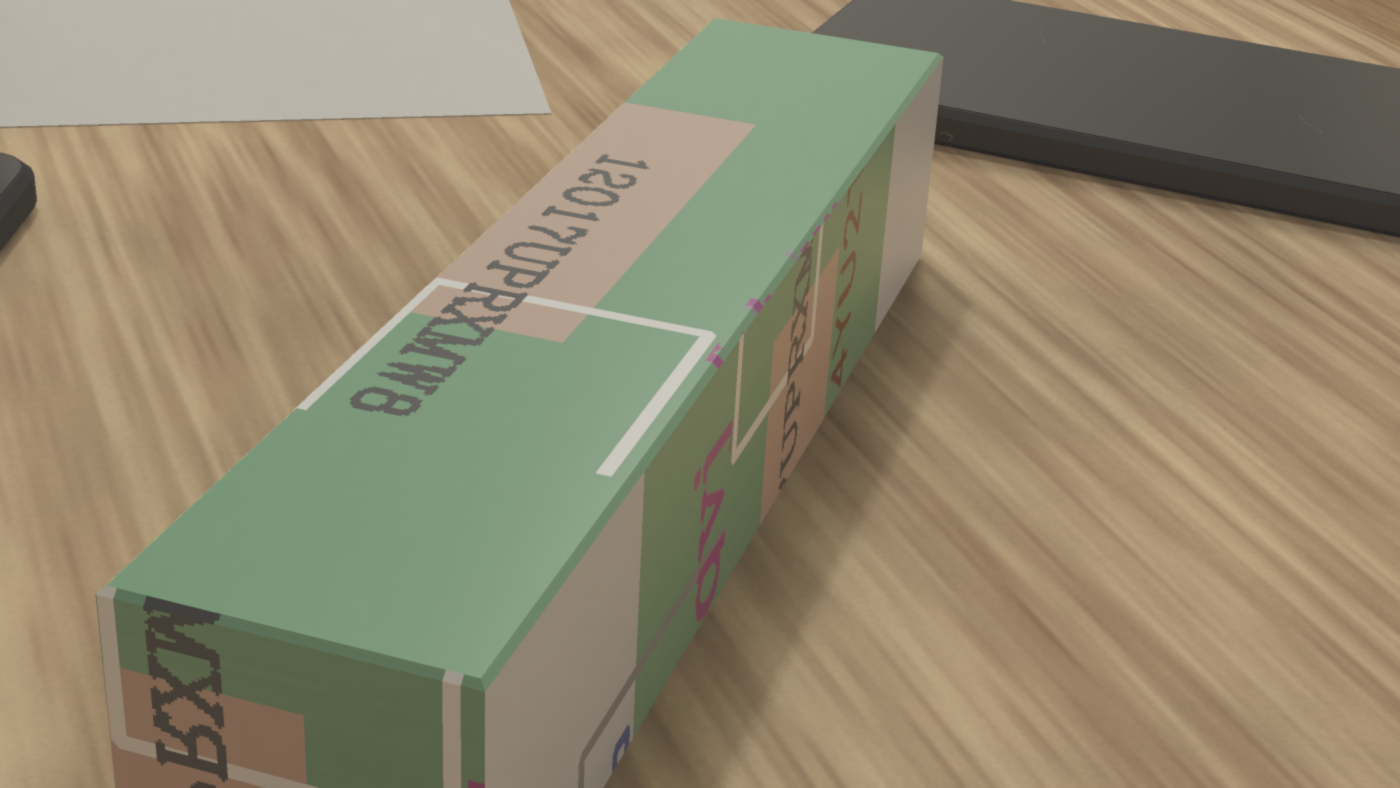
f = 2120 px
Q: Please tell me the depth of the surface at (618,612) as seen from the camera. Answer in cm.
A: approx. 23.3 cm
Q: What distance separates the box at pixel (539,448) from the camera (cm)?
A: approx. 23.4 cm
Q: nearer the camera? the surface at (999,347) or the surface at (1074,40)
A: the surface at (999,347)
Q: Pick the farther one: the surface at (1351,74) or the surface at (64,446).
A: the surface at (1351,74)
Q: The surface at (352,474) vs the surface at (1066,679), which is nearer the lens?
A: the surface at (352,474)
Q: So how far is the box at pixel (539,448) from the surface at (999,347) (cm)?
A: approx. 13.1 cm
